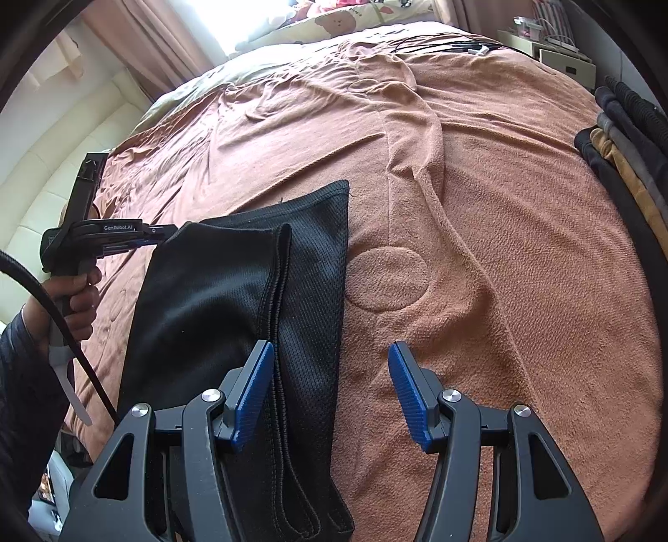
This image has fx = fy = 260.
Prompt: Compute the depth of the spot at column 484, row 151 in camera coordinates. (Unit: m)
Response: I'd estimate 0.195 metres.

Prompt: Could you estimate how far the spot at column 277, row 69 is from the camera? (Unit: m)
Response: That's 0.692 metres.

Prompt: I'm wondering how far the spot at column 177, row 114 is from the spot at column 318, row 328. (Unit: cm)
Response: I get 103.6 centimetres.

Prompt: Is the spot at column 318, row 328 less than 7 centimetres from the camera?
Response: No

